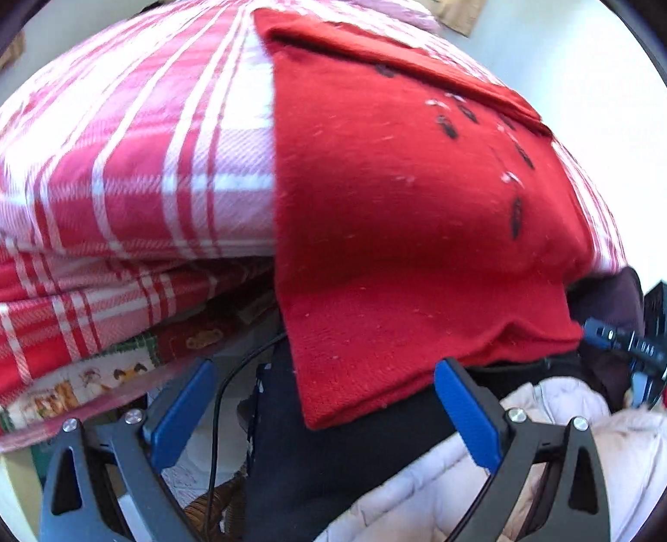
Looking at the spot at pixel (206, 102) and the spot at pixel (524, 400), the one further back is the spot at pixel (524, 400).
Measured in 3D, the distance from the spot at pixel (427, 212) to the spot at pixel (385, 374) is 0.079 m.
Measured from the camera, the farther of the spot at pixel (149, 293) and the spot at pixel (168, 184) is the spot at pixel (149, 293).
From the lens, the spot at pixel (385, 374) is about 0.110 m away.
